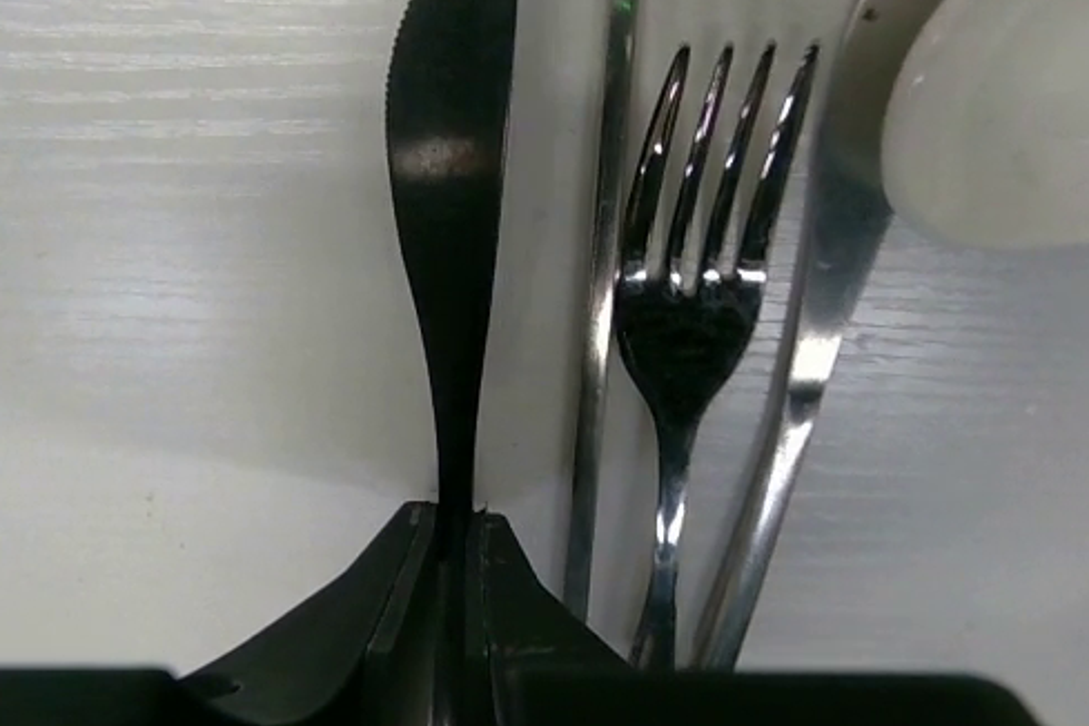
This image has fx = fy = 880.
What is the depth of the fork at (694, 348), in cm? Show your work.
Physical span ≈ 2.0 cm
Edges: (618, 331), (739, 359)
Span in the image = sqrt((739 - 618)^2 + (359 - 331)^2) = 124 px
Depth = focal length * physical span / span in the image = 880 * 2.0 / 124 = 14.2 cm
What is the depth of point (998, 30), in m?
0.095
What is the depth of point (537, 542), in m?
0.162
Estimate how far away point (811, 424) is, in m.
0.148
